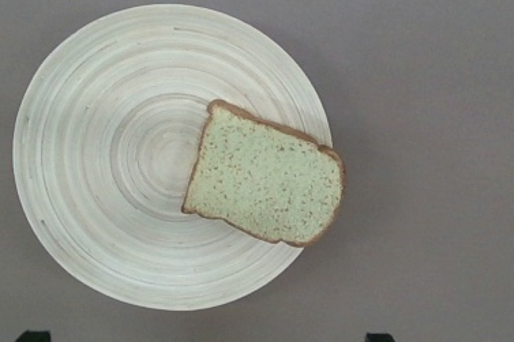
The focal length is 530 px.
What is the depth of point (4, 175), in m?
0.53
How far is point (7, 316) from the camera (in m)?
0.57
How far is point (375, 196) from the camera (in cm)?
54.6
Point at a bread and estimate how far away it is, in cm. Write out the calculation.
Location: (265, 179)
Edge pixels: (197, 154), (339, 204)
Apparent span = √((339 - 197)² + (204 - 154)²) = 151 px
Physical span ≈ 13.9 cm
Depth = focal length · physical span / apparent span = 530 · 13.9 / 151 = 48.8 cm
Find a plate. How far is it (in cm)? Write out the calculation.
Location: (111, 117)
Edge pixels: (126, 302), (206, 10)
Apparent span = √((206 - 126)² + (302 - 10)²) = 303 px
Physical span ≈ 29.9 cm
Depth = focal length · physical span / apparent span = 530 · 29.9 / 303 = 52.3 cm
